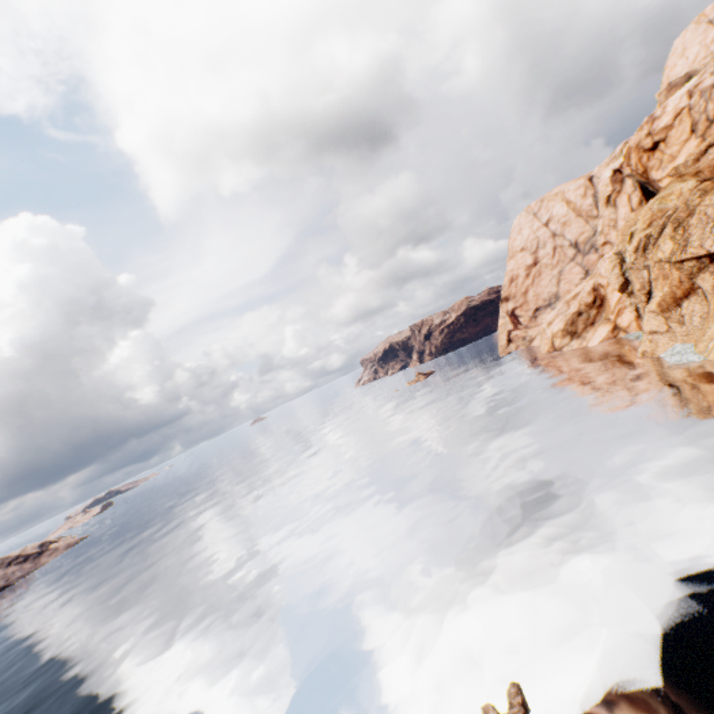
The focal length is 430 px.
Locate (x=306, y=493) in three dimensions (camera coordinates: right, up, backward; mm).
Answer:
(-6625, -17953, -56316)

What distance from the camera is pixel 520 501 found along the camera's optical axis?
92.0 ft

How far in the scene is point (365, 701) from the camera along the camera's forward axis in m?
17.8

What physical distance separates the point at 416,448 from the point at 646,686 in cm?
3957

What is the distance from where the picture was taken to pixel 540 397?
4910 centimetres

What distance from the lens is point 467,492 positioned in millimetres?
33377

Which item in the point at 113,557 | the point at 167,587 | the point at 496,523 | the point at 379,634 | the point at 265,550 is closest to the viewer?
the point at 379,634

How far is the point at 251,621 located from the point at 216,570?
15651 mm

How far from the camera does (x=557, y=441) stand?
3479cm

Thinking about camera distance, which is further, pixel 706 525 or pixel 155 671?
pixel 155 671

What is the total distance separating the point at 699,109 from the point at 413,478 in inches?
2246

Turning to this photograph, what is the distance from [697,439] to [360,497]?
2916 centimetres

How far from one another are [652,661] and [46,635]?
60.3m

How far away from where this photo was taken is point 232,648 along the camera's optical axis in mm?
27080

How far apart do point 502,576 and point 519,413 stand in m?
27.9

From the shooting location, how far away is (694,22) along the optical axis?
73406mm

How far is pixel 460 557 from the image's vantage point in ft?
81.8

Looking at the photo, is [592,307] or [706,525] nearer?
[706,525]

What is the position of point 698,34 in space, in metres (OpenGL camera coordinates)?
(55.89, 52.56, -71.81)

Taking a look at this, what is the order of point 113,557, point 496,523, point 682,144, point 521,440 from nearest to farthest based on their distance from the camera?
1. point 496,523
2. point 521,440
3. point 682,144
4. point 113,557

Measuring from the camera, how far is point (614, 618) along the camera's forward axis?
1609 centimetres

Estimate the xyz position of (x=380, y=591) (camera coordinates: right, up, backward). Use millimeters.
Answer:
(1428, -14045, -25472)

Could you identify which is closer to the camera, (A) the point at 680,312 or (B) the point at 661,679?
(B) the point at 661,679
